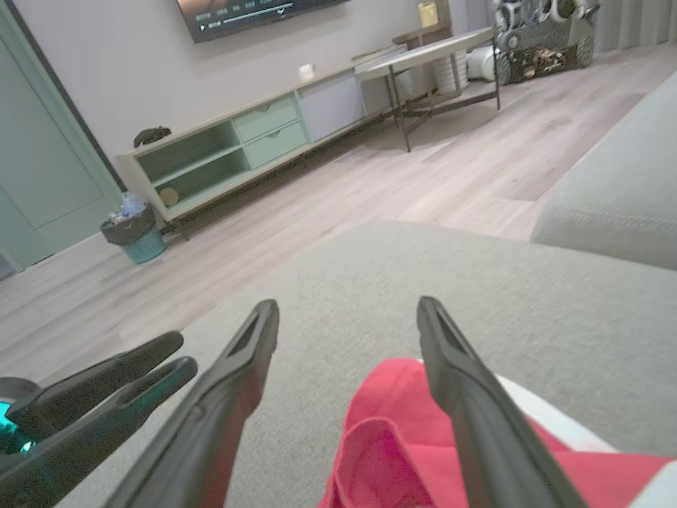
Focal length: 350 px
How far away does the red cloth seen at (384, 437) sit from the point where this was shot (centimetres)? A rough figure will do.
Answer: ~12 centimetres
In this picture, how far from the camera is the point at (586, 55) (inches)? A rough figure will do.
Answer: ~99 inches
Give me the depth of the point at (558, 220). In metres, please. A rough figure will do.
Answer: ~0.46 metres
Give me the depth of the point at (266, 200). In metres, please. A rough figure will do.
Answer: ~2.12 metres
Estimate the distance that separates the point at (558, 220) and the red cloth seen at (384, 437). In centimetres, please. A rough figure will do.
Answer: ~45 centimetres
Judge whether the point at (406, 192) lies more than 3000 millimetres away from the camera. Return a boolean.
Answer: false
